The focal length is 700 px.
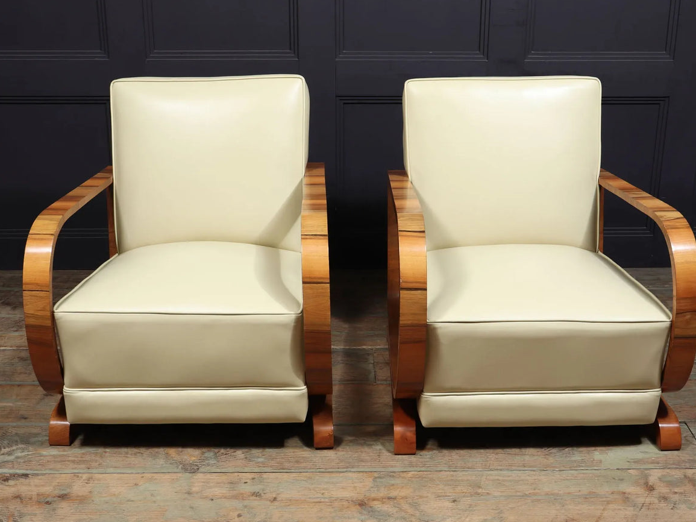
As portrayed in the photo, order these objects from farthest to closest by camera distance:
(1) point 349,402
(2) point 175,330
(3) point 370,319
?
(3) point 370,319, (1) point 349,402, (2) point 175,330

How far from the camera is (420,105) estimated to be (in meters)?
1.93

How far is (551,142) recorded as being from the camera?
6.34 ft

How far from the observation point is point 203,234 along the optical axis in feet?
6.49

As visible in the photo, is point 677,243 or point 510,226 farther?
point 510,226

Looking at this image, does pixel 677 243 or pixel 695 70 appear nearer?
pixel 677 243

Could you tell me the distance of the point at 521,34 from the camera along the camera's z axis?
264 centimetres

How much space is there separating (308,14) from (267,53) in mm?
218

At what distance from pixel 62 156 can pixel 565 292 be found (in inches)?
81.2

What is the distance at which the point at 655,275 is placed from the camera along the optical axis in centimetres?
284

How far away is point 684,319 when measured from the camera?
60.8 inches

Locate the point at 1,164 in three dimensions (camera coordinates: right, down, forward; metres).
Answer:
(-1.39, -0.39, 2.77)

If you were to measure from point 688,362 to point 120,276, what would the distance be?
4.40 feet

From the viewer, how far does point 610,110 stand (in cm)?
275

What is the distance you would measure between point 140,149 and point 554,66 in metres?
1.63

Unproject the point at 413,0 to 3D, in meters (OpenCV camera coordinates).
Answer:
(0.25, -0.98, 2.61)

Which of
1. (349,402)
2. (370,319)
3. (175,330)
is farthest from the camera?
(370,319)

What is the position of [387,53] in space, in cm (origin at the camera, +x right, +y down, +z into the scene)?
(15, -80, 267)

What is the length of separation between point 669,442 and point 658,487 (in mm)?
165

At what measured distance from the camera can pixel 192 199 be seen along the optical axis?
195 centimetres

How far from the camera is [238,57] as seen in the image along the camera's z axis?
8.71 ft

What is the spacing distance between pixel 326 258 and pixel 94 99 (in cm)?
162

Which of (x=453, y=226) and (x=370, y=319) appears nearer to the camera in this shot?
(x=453, y=226)
